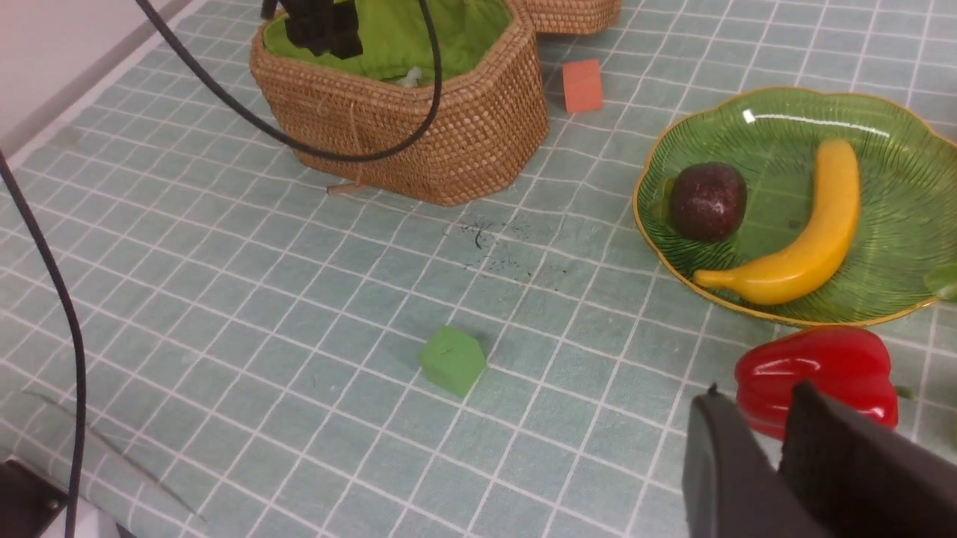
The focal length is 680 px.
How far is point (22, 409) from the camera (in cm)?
58.8
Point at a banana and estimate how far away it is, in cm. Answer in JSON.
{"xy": [775, 279], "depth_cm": 47.3}
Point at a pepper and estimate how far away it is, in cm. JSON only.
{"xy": [835, 356], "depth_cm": 40.5}
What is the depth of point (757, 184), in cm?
58.6
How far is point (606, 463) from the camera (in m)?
0.466
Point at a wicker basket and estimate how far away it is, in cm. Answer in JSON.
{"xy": [347, 113], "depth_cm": 58.7}
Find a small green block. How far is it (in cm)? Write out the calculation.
Position in the image: (450, 357)
Edge pixels: (425, 344), (478, 375)
Size in pixels = √((478 − 425)² + (375 − 344)²) = 61 px
Actual size ≈ 4.8 cm
Distance from the camera = focal length × actual size ÷ size in pixels = 680 × 4.8 ÷ 61 = 53.5 cm
